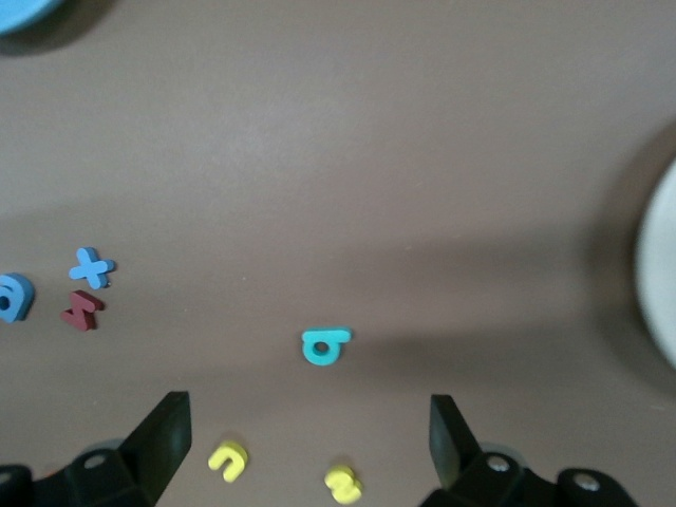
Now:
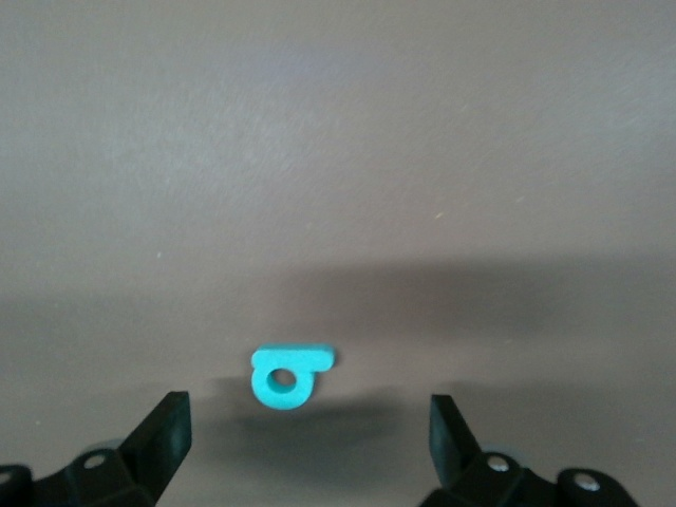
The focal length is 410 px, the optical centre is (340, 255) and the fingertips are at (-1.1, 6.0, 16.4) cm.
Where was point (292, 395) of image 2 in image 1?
[327, 357]
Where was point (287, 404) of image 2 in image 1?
[324, 362]
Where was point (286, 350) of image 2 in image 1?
[322, 330]
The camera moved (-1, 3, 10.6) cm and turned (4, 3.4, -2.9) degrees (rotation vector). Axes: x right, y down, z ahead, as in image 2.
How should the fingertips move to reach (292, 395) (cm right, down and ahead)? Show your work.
Same point in image 1: (327, 357)
Lens distortion: small
Without the rotation = (327, 357) rotated by (-4, -3.4, 2.9) degrees = (296, 387)
Shift in y = 387 − 395 = -8 px, too small to triangulate
Estimated depth ≈ 16.1 cm
Right of the camera = (x − centre x) × depth / focal length = (292 − 340) × 16.1 / 410 = -1.9 cm
Down from the camera = (y − centre y) × depth / focal length = (395 − 255) × 16.1 / 410 = 5.5 cm
Offset = (right, down, depth) − fingertips = (-1.9, 5.5, 16.1) − (-1.1, 6.0, 16.4) = (-0.8, -0.5, -0.3) cm
Would the fingertips close on that exact spot? yes
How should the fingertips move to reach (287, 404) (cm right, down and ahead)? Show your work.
Same point in image 1: (324, 362)
Lens distortion: small, but the point shifts too little to triangulate reliably
Estimated depth ≈ 16.2 cm
Right of the camera = (x − centre x) × depth / focal length = (287 − 340) × 16.2 / 410 = -2.1 cm
Down from the camera = (y − centre y) × depth / focal length = (404 − 255) × 16.2 / 410 = 5.9 cm
Offset = (right, down, depth) − fingertips = (-2.1, 5.9, 16.2) − (-1.1, 6.0, 16.4) = (-1.0, -0.1, -0.2) cm
Would the fingertips close on that exact spot? yes
